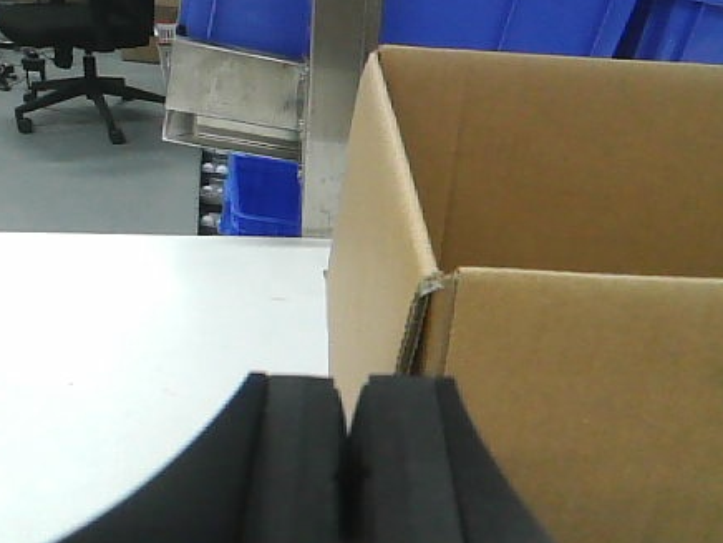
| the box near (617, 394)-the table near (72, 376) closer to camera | The box. |
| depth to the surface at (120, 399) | 573mm. |
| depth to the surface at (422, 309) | 214mm. |
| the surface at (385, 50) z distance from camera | 454mm. |
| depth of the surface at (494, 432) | 224mm. |
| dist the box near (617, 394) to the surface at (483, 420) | 37mm. |
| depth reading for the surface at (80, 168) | 3094mm. |
